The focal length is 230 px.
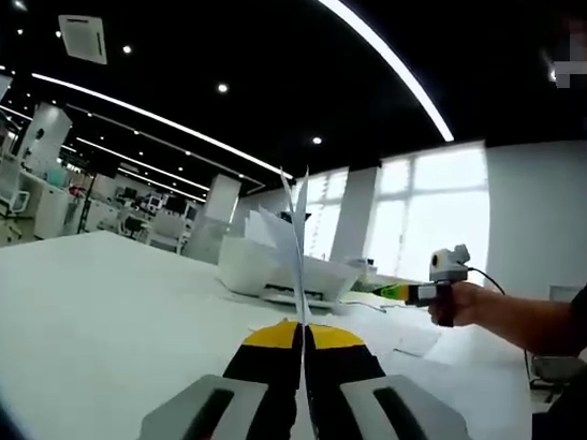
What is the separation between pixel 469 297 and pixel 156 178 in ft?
23.452

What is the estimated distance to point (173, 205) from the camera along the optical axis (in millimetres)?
5725

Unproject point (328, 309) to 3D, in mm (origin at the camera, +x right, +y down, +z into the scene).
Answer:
(109, 279, 658)

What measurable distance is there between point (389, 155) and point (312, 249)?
2093 millimetres

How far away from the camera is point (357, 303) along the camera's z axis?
0.932 m

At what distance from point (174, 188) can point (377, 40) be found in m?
6.305

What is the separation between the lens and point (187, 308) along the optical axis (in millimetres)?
321

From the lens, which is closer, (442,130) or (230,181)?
(442,130)

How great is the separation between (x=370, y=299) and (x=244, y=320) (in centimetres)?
101.7

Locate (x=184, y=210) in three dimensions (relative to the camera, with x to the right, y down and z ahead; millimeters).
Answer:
(-3097, -253, 5846)

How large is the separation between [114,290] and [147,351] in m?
0.166

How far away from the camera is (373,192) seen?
3241mm

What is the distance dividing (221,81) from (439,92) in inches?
116.82

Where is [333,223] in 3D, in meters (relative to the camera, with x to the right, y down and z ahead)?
(0.684, 0.064, 3.845)

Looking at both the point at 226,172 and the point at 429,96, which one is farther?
the point at 226,172

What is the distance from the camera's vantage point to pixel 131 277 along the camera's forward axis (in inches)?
13.74

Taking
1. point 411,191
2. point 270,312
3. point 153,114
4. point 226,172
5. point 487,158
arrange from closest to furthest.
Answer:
point 270,312, point 487,158, point 411,191, point 153,114, point 226,172

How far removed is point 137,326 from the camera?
0.187 m

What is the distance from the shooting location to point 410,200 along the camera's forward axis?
272.5cm

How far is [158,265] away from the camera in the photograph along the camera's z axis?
22.01 inches

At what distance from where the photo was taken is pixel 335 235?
363.1 cm

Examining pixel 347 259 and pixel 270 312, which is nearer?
pixel 270 312

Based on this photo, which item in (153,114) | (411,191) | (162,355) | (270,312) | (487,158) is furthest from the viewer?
(153,114)
